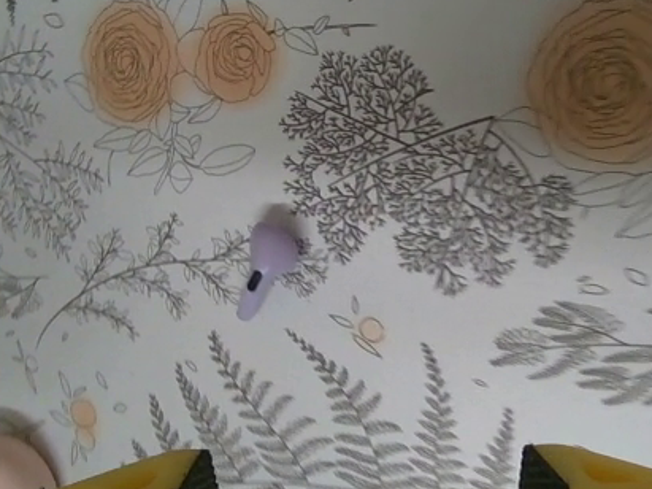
- Give me the depth of pixel (395, 248). Answer in a sentence.
- Pixel (395, 248) has a depth from the camera of 6.7 inches.
- Depth of pixel (292, 146) from the viewer? Answer in a sentence.
- From the lens, pixel (292, 146) is about 7.1 inches away.
- Could you estimate how far pixel (230, 470) is from the camera? Answer in a sentence.
- The range from the camera to pixel (230, 470) is 8.2 inches.
- How far is pixel (322, 396) from where the picture was taken? Answer in a sentence.
- Pixel (322, 396) has a depth from the camera of 7.4 inches.
- Depth-wise, which is further back, pixel (597, 278) or pixel (283, 215)? Answer in a sentence.
- Comparing how far pixel (597, 278) and pixel (283, 215) are from the camera, the farther is pixel (283, 215).
- What's the distance from my viewpoint to pixel (10, 392)? Answer in a sentence.
- In this image, the depth of pixel (10, 392) is roughly 10.0 inches.
